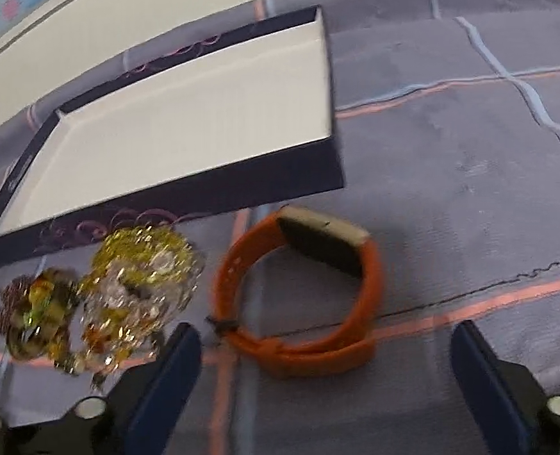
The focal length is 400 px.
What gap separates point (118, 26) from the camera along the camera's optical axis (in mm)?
386

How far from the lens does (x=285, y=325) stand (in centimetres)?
15.2

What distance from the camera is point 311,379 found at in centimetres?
13.3

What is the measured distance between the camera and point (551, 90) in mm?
184

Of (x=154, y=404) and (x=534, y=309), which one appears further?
(x=534, y=309)

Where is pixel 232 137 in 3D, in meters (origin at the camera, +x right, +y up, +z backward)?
(-0.032, 0.059, -0.254)

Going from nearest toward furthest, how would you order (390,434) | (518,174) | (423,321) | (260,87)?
(390,434), (423,321), (518,174), (260,87)

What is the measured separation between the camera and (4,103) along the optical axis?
1.495ft

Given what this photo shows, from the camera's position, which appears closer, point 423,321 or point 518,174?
point 423,321

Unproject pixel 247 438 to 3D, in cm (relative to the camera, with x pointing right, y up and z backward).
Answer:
(-1.3, -7.5, -12.5)

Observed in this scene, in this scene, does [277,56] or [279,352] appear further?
[277,56]

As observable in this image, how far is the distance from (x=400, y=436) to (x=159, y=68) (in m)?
0.350

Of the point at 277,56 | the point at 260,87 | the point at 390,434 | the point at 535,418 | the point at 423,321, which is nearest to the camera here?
the point at 535,418

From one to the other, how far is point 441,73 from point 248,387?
220mm

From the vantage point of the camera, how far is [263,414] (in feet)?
0.425

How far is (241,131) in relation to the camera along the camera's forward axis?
0.256 metres

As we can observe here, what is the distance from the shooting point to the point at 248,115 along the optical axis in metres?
0.266

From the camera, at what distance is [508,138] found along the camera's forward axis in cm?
17.3

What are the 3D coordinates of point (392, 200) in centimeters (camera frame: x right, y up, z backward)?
(5.1, 1.3, -17.5)

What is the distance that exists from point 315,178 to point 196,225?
0.232 ft

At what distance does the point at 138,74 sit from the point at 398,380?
0.347m

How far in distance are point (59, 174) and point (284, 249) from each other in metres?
0.263

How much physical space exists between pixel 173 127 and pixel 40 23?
29.4 centimetres
